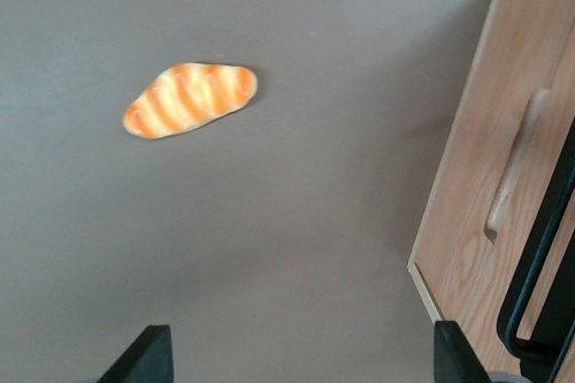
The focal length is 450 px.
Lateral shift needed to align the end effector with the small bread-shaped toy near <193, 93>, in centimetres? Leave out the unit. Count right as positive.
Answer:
-12.2
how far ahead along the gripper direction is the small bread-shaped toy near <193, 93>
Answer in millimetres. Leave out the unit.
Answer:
285
